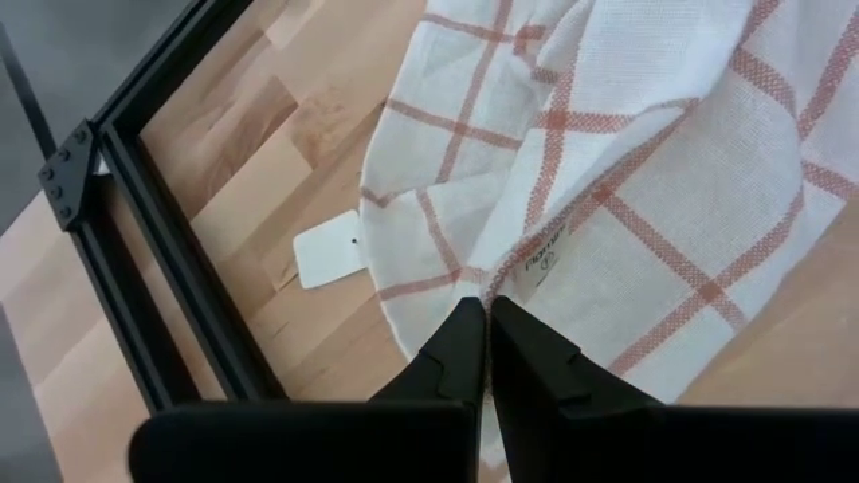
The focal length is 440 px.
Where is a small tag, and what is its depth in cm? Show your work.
Pixel: (326, 247)
Endpoints: (321, 225), (338, 278)
Span in the image = sqrt((338 - 321)^2 + (278 - 225)^2) = 56 px
True span ≈ 3.6 cm
Distance from the camera = focal length * true span / span in the image = 440 * 3.6 / 56 = 28.3 cm
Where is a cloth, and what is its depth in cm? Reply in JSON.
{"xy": [619, 93], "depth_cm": 15.5}
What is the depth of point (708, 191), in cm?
18.6
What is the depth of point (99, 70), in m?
1.462
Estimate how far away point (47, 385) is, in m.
0.316
